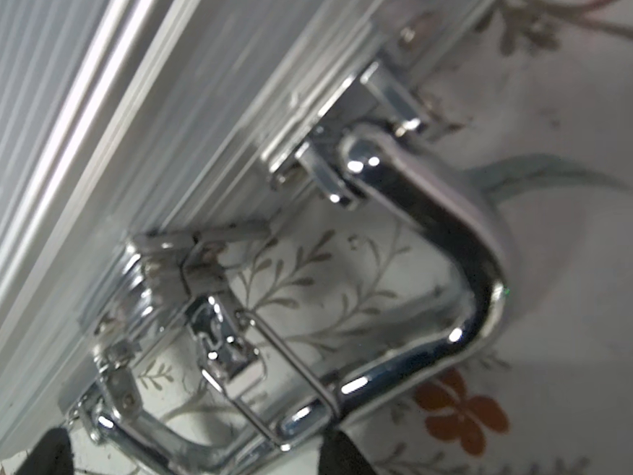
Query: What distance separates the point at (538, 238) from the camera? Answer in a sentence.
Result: The image puts the point at (538, 238) at a depth of 9.0 centimeters.
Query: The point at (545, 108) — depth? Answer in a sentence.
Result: The point at (545, 108) lies at roughly 8.8 centimeters from the camera.
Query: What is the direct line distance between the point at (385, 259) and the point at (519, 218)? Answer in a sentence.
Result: Between the point at (385, 259) and the point at (519, 218), the distance is 2.5 centimeters.
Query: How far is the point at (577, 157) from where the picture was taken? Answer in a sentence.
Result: The camera is separated from the point at (577, 157) by 8.6 centimeters.
